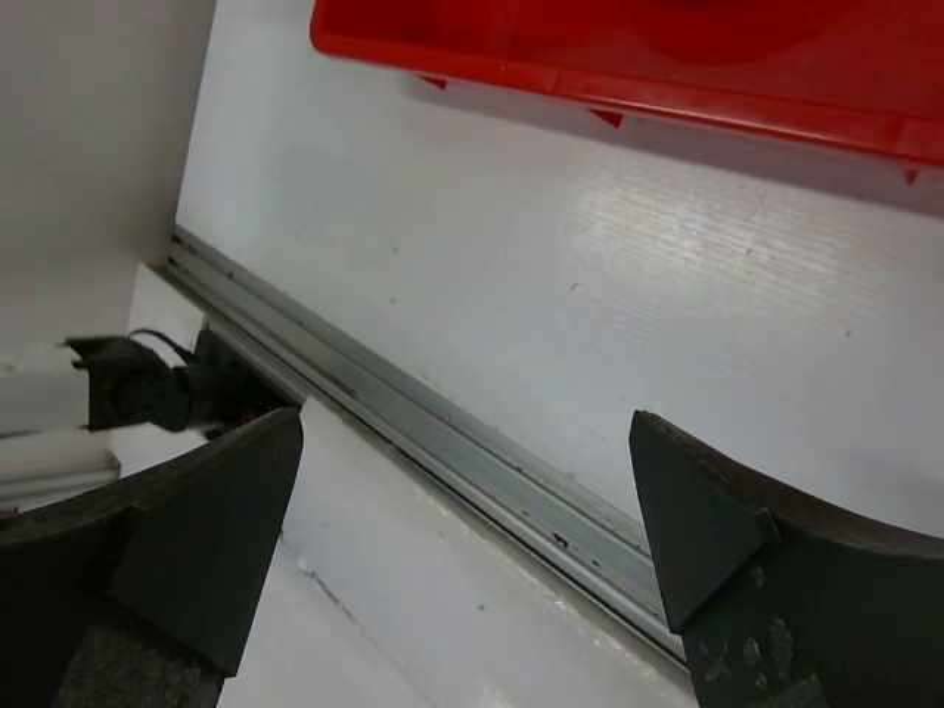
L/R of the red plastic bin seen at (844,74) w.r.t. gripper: right
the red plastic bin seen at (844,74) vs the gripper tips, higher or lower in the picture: higher
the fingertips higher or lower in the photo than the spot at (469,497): higher
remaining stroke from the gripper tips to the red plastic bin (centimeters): 18
